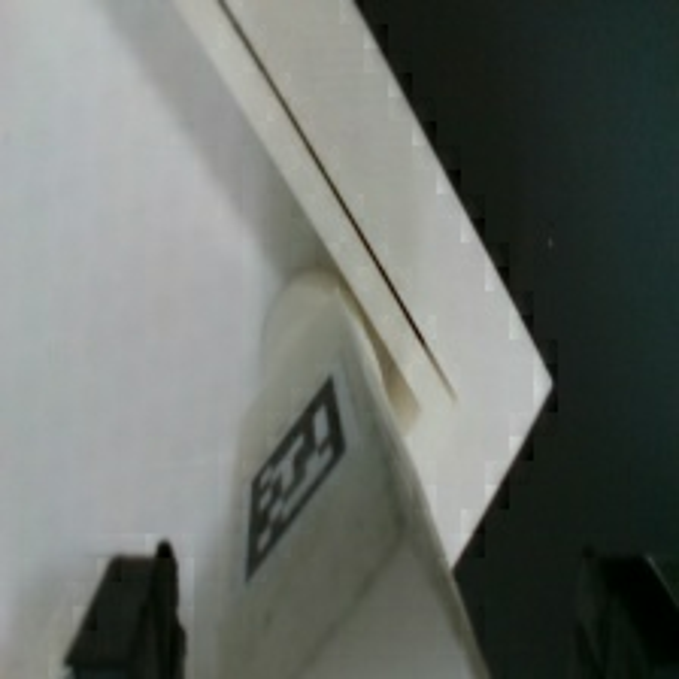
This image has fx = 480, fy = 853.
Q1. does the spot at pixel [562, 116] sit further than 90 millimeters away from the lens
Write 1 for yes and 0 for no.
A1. 1

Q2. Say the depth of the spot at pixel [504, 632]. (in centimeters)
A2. 17.6 centimeters

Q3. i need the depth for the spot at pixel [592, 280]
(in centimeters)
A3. 15.9 centimeters

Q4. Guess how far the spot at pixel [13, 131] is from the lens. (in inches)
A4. 4.9 inches

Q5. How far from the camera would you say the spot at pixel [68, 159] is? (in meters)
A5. 0.128 meters

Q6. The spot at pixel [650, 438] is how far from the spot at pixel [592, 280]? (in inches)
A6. 1.7 inches

